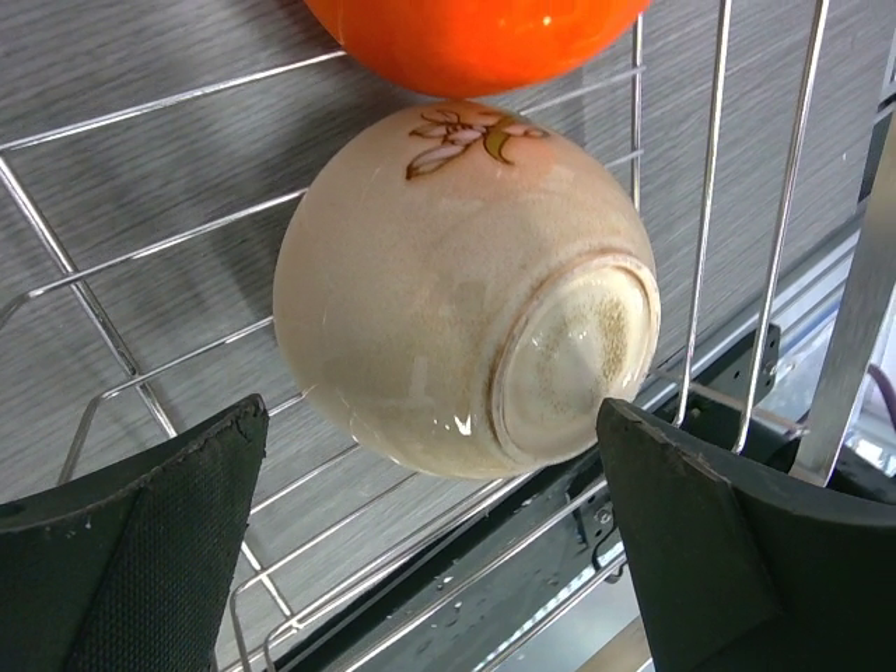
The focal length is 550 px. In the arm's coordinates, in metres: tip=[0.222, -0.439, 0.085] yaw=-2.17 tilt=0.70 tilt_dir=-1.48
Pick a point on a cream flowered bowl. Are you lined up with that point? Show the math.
Cream flowered bowl: at (468, 297)
Going straight down, the gripper lands at: (436, 406)
Gap right in the picture ~ -0.004 m
Gap up in the picture ~ 0.038 m
Picture right, in the arm's axes = (cos(yaw), sin(yaw)) = (cos(-2.17), sin(-2.17)) = (-0.564, -0.826)
Picture up, in the arm's axes = (-sin(yaw), cos(yaw)) = (0.826, -0.564)
Move = gap right * picture right + gap up * picture up = -0.004 * (-0.564, -0.826) + 0.038 * (0.826, -0.564) = (0.034, -0.018) m
Target = tip + move = (0.222, -0.439) + (0.034, -0.018) = (0.256, -0.457) m
Distance to move = sqrt(0.034**2 + (-0.018)**2) = 0.038 m
Lined up (within 0.02 m)? 0.038 >= 0.02, so no
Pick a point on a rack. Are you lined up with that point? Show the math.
Rack: at (676, 378)
Going straight down, the gripper lands at: (436, 406)
Gap right in the picture ~ 0.208 m
Gap up in the picture ~ -0.085 m (as if seen from straight overhead; perspective puts the point's pixel above the landing spot)
Picture right, in the arm's axes = (cos(yaw), sin(yaw)) = (cos(-2.17), sin(-2.17)) = (-0.564, -0.826)
Picture up, in the arm's axes = (-sin(yaw), cos(yaw)) = (0.826, -0.564)
Move = gap right * picture right + gap up * picture up = 0.208 * (-0.564, -0.826) + (-0.085) * (0.826, -0.564) = (-0.188, -0.124) m
Target = tip + move = (0.222, -0.439) + (-0.188, -0.124) = (0.034, -0.563) m
Distance to move = sqrt((-0.188)**2 + (-0.124)**2) = 0.225 m
Lined up (within 0.02 m)? 0.225 >= 0.02, so no
